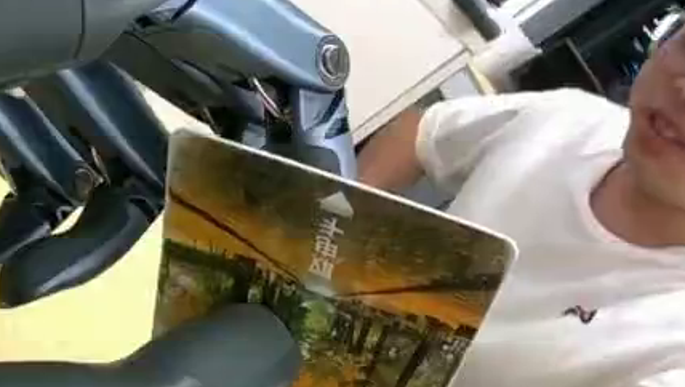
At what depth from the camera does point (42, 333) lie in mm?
357

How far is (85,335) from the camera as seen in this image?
382 mm

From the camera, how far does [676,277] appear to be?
64.2cm

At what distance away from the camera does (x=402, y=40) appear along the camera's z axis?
1.689ft

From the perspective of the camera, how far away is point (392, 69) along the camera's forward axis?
538 millimetres

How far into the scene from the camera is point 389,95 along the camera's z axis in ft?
1.844
